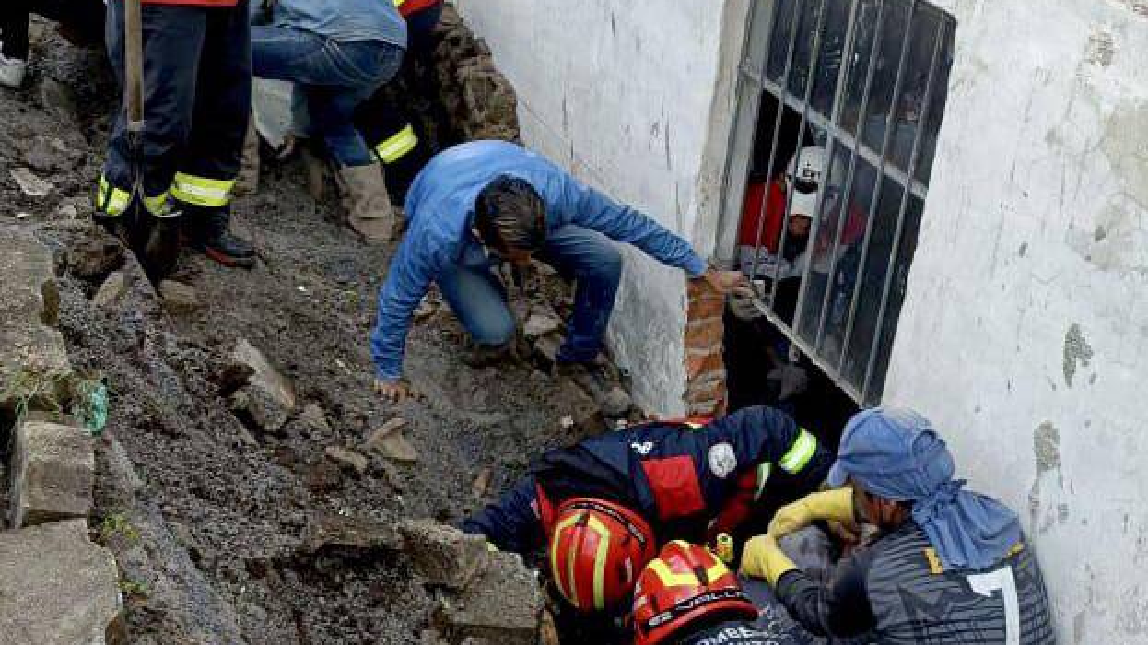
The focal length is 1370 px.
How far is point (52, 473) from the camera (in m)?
3.061
